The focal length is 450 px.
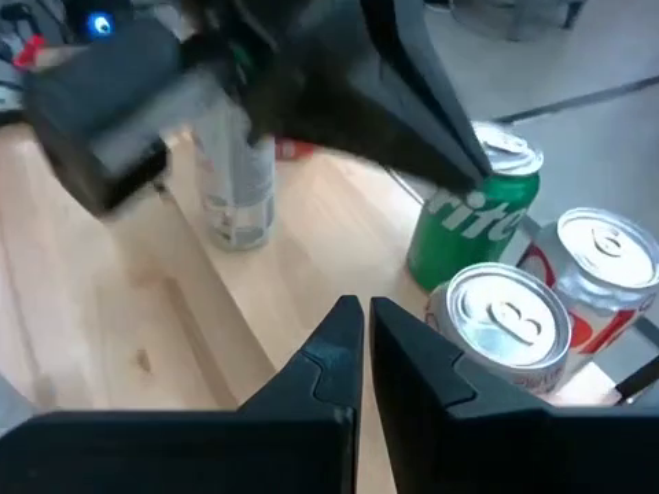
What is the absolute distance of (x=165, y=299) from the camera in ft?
1.245

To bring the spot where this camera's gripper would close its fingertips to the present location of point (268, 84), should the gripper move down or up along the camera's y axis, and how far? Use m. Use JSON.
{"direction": "up", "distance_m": 0.064}

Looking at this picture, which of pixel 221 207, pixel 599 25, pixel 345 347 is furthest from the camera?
pixel 599 25

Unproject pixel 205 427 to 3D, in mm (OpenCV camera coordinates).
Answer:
(-10, 14, 35)

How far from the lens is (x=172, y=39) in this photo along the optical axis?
98mm

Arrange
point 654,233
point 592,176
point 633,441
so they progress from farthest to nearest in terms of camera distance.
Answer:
point 592,176 → point 654,233 → point 633,441

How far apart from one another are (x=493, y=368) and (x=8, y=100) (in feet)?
1.955

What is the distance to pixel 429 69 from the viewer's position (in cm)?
14.2

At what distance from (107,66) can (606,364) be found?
1.555 meters

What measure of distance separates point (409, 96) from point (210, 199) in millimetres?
220

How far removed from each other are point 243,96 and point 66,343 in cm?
29.9

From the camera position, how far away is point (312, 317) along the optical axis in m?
0.326

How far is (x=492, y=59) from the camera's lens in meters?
2.685

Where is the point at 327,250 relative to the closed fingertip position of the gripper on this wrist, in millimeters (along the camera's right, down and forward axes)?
(-13, -15, 261)

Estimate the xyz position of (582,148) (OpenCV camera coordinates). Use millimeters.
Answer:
(1214, -471, 2109)

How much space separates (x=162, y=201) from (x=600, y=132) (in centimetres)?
239.7

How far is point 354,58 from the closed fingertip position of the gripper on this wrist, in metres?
0.075

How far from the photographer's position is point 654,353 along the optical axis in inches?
53.52

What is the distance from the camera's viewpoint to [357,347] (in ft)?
0.254

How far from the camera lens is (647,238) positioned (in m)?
0.230

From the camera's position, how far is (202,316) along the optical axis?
1.220ft

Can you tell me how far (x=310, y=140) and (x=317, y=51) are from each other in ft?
0.133

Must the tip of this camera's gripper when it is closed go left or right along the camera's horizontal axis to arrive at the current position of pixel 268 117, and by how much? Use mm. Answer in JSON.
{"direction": "left", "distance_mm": 31}

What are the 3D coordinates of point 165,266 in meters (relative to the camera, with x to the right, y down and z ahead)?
(-0.148, 0.018, 0.403)

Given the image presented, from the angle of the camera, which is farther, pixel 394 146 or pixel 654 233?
pixel 654 233

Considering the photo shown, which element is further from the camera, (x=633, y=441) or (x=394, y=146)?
(x=394, y=146)
